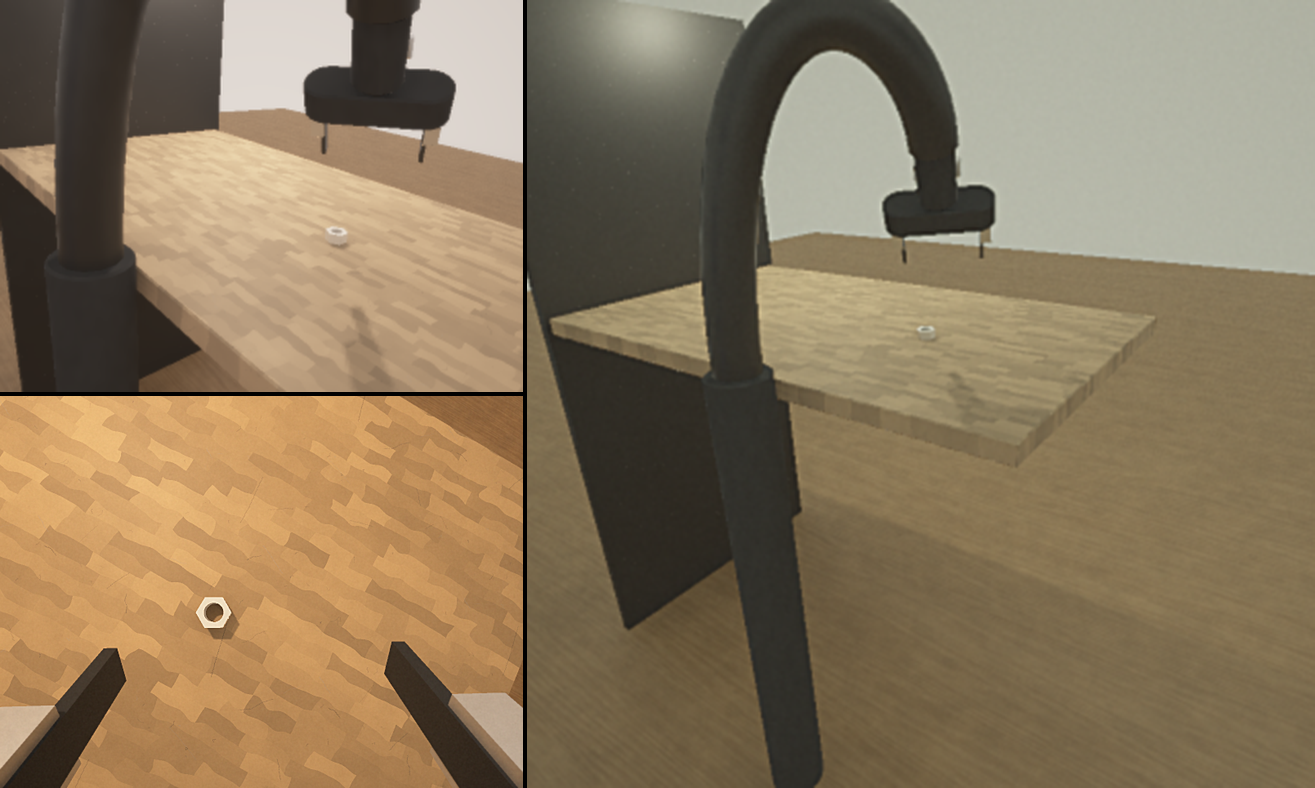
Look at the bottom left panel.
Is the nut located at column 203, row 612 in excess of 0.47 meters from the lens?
no
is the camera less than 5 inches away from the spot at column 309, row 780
no
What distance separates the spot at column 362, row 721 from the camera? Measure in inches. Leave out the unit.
9.1
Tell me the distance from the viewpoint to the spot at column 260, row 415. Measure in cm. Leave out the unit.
25.6
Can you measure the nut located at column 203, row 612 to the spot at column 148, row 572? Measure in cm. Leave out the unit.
6.3
